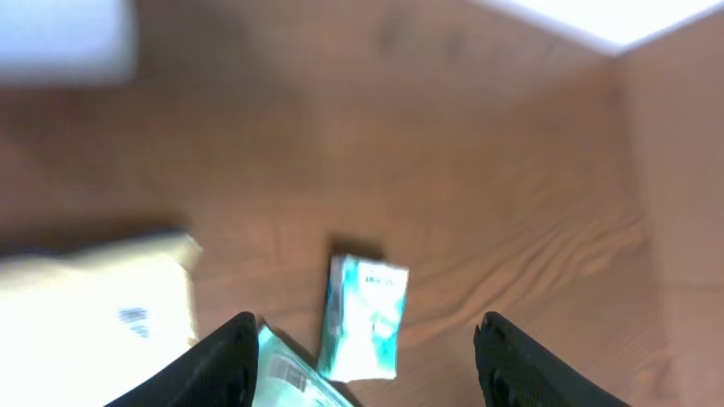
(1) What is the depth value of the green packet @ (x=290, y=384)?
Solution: 0.209m from the camera.
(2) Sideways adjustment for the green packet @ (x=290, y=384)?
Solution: Close to 0.042m to the left.
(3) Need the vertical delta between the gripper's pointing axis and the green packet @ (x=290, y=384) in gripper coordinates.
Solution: I'd say 0.113m down.
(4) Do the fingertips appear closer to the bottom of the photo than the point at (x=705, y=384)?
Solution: No.
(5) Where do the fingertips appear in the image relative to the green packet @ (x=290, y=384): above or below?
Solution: In the image, the fingertips are above the green packet @ (x=290, y=384).
